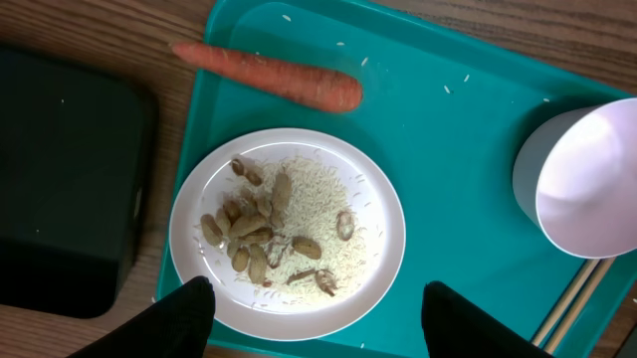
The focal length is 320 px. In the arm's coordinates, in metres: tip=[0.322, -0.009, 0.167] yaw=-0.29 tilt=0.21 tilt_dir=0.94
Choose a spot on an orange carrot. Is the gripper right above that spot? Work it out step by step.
Orange carrot: pixel (319, 88)
Spot straight below the gripper: (303, 169)
Offset right in the picture ≈ 0.010 m
Offset up in the picture ≈ 0.060 m
Picture right, in the arm's axes = (cos(yaw), sin(yaw)) = (cos(-0.29), sin(-0.29)) = (0.958, -0.286)
Picture up, in the arm's axes = (-sin(yaw), cos(yaw)) = (0.286, 0.958)
Move = offset right × picture right + offset up × picture up = 0.010 × (0.958, -0.286) + 0.060 × (0.286, 0.958) = (0.027, 0.055) m
New position = tip + move = (0.322, -0.009) + (0.027, 0.055) = (0.349, 0.046) m
Distance to move = √(0.027² + 0.055²) = 0.061 m
Lined up (within 0.02 m)? 0.061 ≥ 0.02, so no
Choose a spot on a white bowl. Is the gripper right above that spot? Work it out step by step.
White bowl: pixel (277, 321)
Spot straight below the gripper: (303, 169)
Offset right in the picture ≈ -0.024 m
Offset up in the picture ≈ -0.140 m
Picture right, in the arm's axes = (cos(yaw), sin(yaw)) = (cos(-0.29), sin(-0.29)) = (0.958, -0.286)
Picture up, in the arm's axes = (-sin(yaw), cos(yaw)) = (0.286, 0.958)
Move = offset right × picture right + offset up × picture up = -0.024 × (0.958, -0.286) + (-0.140) × (0.286, 0.958) = (-0.063, -0.127) m
New position = tip + move = (0.322, -0.009) + (-0.063, -0.127) = (0.259, -0.136) m
Distance to move = √((-0.063)² + (-0.127)²) = 0.142 m
Lined up (within 0.02 m)? 0.142 ≥ 0.02, so no
